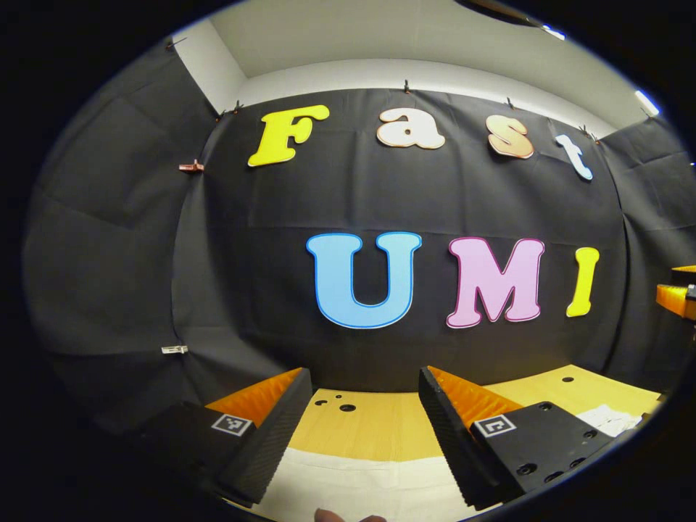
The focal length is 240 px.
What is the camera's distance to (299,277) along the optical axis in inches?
28.03

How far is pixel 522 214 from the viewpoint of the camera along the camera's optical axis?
1.983 feet

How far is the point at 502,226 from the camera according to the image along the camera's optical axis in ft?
2.01

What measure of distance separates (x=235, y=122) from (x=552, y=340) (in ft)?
5.45

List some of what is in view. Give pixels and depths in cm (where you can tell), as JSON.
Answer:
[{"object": "wooden table", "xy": [367, 428], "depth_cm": 51.0}, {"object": "white cloth", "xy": [610, 419]}, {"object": "black cloth wall", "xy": [410, 196], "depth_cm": 66.3}]

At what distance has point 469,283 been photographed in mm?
629

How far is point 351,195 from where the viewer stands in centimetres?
68.3

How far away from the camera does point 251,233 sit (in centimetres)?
72.8

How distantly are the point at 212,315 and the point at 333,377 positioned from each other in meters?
0.51

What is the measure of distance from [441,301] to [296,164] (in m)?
0.69

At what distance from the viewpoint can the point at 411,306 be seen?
26.17 inches

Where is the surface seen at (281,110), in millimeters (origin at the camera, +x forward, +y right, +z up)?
(740, -289, 699)

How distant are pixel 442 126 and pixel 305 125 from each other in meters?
0.50

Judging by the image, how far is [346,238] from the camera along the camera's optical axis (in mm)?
688

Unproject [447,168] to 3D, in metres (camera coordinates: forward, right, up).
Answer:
(0.648, 0.316, 0.344)
